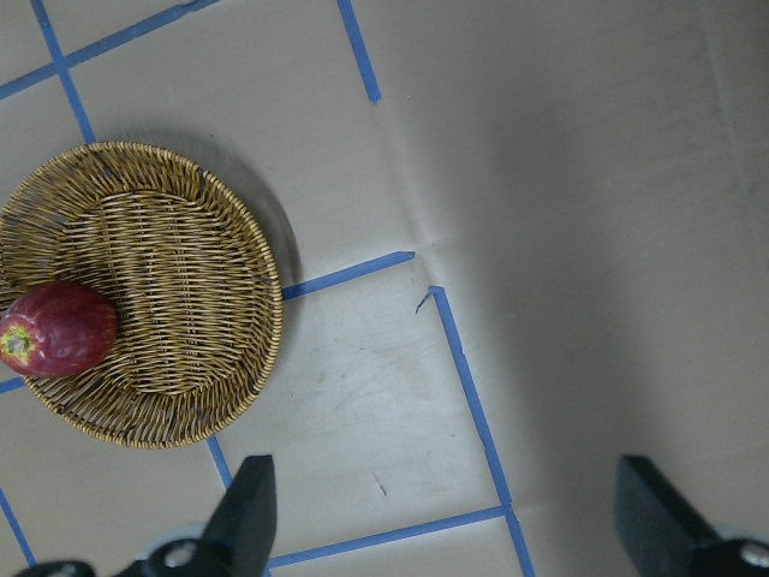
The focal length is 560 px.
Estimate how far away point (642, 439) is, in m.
0.464
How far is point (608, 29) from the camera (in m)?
0.402
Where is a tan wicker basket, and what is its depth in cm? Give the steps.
Pixel: (124, 219)
Edge pixels: (141, 144), (141, 446)
Apparent size = 446 - 144 = 302 px
Physical size ~ 25.0 cm
Depth = focal length * physical size / apparent size = 560 * 25.0 / 302 = 46.4 cm
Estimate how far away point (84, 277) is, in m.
0.479
